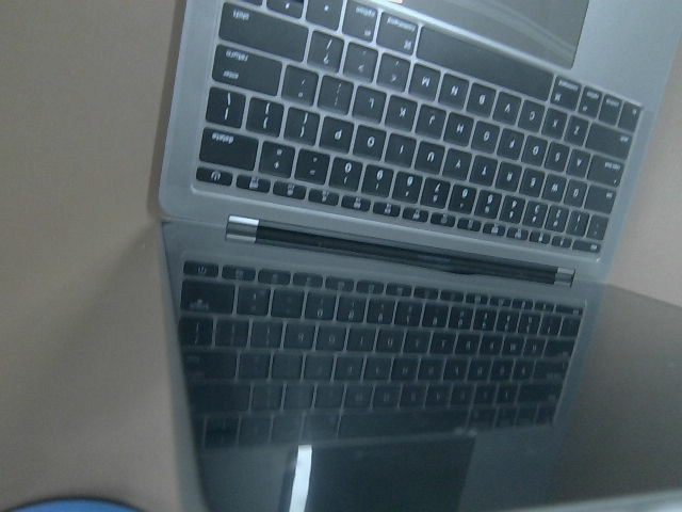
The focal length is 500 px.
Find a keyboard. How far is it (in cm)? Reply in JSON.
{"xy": [405, 140], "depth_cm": 26.9}
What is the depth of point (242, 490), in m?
0.128
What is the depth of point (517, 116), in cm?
29.2
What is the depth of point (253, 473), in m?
0.135
